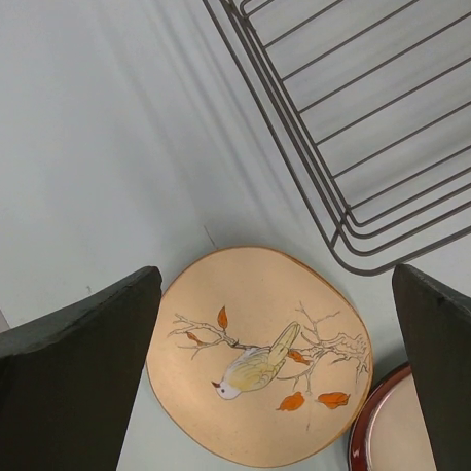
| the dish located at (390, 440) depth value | 36.2 cm |
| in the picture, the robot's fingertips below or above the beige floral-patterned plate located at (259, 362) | above |
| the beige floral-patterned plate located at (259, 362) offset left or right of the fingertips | 1.7 cm to the left |
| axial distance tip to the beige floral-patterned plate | 6.0 cm |
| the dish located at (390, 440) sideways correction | 10.2 cm to the right |
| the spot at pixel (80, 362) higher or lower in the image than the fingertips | lower |
